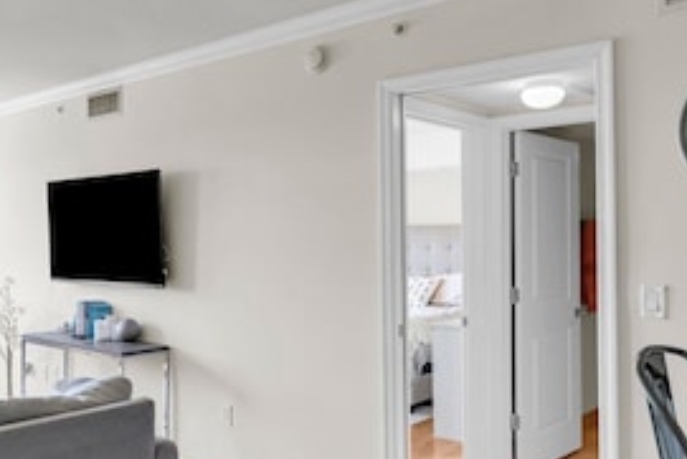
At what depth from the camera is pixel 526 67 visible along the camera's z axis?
315 centimetres

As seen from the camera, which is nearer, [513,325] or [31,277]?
[513,325]

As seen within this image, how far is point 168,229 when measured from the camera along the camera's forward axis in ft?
14.6

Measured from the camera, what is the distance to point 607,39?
2.96 m

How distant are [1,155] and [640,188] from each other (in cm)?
468

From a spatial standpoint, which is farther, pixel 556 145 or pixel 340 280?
pixel 556 145

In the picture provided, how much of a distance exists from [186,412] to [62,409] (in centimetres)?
214

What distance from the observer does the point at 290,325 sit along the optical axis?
12.8ft

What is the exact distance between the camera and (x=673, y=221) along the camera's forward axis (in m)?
2.82

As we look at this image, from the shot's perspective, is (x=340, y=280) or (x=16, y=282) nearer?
(x=340, y=280)

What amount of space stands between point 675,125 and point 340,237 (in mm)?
1482

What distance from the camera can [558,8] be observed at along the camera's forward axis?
121 inches

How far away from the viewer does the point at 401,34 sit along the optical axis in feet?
11.5

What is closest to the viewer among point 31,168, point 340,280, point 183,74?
point 340,280

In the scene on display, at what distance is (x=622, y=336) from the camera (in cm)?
289

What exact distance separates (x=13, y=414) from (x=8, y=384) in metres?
3.93

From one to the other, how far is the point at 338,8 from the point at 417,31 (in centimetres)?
42

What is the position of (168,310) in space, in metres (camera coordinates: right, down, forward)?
(-1.07, 0.49, 4.46)

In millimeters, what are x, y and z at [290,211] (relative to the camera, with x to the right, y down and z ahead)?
(-293, -85, 3889)

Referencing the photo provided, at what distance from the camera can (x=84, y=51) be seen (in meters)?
4.23

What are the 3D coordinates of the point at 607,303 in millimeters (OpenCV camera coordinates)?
(920, 271, 2918)

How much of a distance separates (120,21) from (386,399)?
2.23 m

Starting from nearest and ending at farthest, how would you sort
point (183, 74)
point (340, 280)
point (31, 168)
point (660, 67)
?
point (660, 67) → point (340, 280) → point (183, 74) → point (31, 168)
